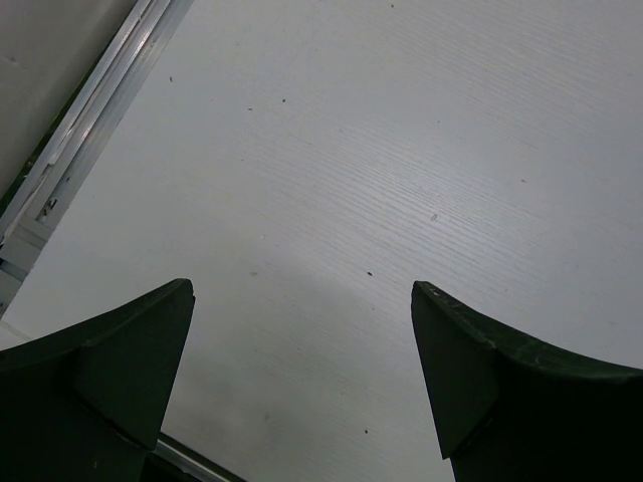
the spot at (x=286, y=274) depth value:
29.7 cm.
nearer to lens (the spot at (x=230, y=172) / the spot at (x=117, y=358)):
The spot at (x=117, y=358).
sensor-to-spot at (x=443, y=153) distance:
30.5 cm.
point-to-point distance the spot at (x=589, y=92)–the spot at (x=534, y=153):
6.7 cm.
range to the spot at (x=534, y=153):
30.4 cm.
the spot at (x=589, y=92) camera range:
30.8 cm.
the spot at (x=339, y=131) z distance from camera:
30.8 cm.
Euclidean the spot at (x=230, y=172)–the spot at (x=339, y=131):
9.0 cm.
